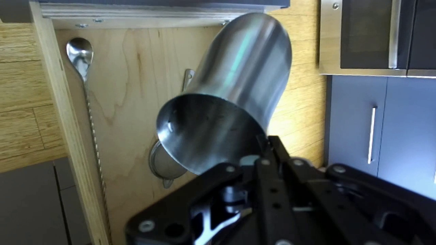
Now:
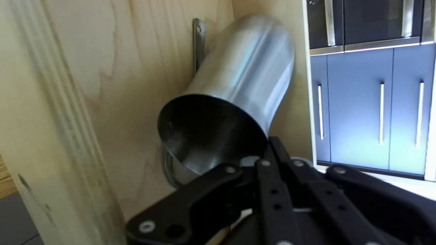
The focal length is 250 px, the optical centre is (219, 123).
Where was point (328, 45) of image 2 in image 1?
[389, 67]
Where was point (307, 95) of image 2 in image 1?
hidden
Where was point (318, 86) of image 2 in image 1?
[373, 108]
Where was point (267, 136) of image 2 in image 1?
on the gripper
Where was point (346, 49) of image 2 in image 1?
[409, 74]
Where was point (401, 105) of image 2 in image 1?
out of view
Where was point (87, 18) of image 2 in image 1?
[111, 76]
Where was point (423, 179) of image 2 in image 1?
out of view
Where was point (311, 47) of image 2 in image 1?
[370, 67]
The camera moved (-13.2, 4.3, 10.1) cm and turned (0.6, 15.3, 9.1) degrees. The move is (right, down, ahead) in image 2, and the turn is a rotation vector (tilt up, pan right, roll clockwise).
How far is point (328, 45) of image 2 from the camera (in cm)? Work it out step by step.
In image 1: (389, 67)
Lens distortion: small
Without the rotation = (389, 67) rotated by (-0.6, -15.3, -9.1) degrees = (296, 58)
Disparity in x = 296 - 328 = -32 px
Pixels from centre = 296 - 219 = 77 px
Depth = (focal length * move right - pixels from centre * move ahead) / disparity = (250 * (-13.2) - 77 * 10.1) / (-32) = (-3300 - 777.7) / (-32) = -4077.7 / (-32) = 127.4 cm
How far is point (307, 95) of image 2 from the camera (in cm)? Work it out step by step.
In image 1: hidden, so can't triangulate
Estimated depth ≈ 28.4 cm
